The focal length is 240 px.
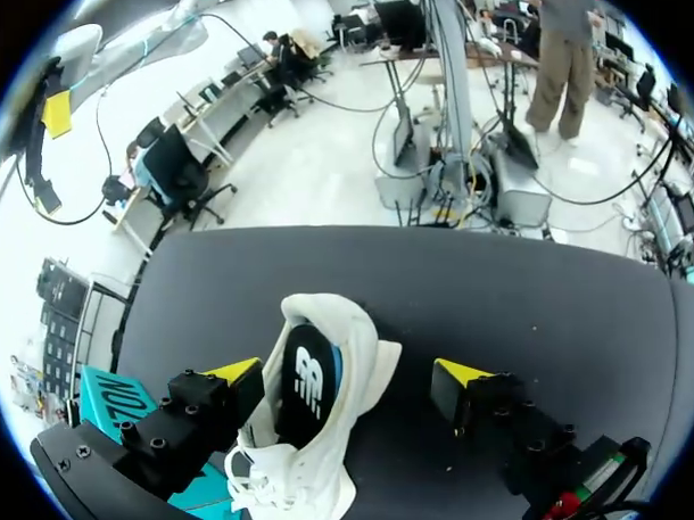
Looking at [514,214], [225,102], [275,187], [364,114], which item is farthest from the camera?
[225,102]

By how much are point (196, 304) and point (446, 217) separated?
3.227 feet

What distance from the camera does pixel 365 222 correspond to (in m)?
1.31

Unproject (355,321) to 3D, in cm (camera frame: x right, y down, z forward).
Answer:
(0.6, 4.4, 16.7)

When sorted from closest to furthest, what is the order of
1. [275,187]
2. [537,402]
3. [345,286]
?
[537,402], [345,286], [275,187]

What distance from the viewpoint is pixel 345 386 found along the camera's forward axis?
5.70 inches

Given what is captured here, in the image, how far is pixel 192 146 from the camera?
2.37 m

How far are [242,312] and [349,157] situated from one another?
5.307 ft

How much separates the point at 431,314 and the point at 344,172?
5.071 feet

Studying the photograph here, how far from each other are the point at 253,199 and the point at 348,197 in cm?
89.8

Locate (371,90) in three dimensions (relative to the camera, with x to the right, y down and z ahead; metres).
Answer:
(0.279, -2.005, 2.313)

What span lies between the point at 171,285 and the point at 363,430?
501 mm

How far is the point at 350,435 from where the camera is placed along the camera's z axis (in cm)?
19.6

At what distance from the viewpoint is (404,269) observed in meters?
0.27

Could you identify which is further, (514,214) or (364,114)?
(364,114)

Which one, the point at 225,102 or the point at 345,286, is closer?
the point at 345,286

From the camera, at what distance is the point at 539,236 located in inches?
32.02

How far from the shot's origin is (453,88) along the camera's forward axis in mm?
559

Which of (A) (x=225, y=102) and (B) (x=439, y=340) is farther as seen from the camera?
(A) (x=225, y=102)

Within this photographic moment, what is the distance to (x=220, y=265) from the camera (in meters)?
0.40

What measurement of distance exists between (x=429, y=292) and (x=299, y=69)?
13.261ft

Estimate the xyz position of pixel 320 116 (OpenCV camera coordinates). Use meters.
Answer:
(-0.294, -1.574, 2.289)

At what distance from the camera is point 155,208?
213.3cm
